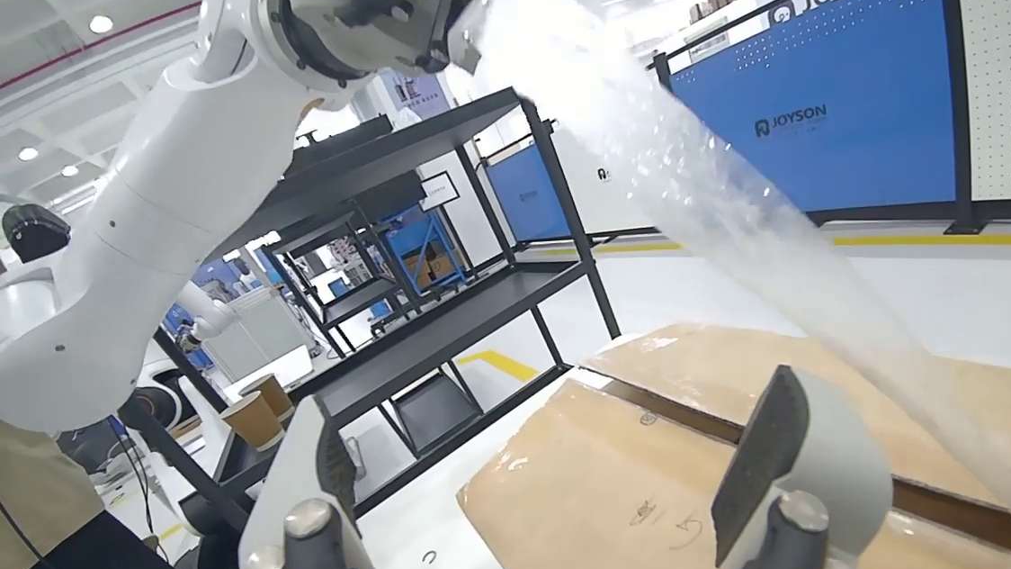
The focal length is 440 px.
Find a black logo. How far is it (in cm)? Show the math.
Location: (793, 118)
Opposite edges: (755, 129), (826, 111)
Size in the image = sqrt((826 - 755)^2 + (129 - 111)^2) = 73 px
Physical size: about 30.4 cm
Depth = focal length * physical size / size in the image = 440 * 30.4 / 73 = 183.2 cm
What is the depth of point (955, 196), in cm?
159.0
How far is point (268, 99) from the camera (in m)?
0.26
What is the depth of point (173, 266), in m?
0.30
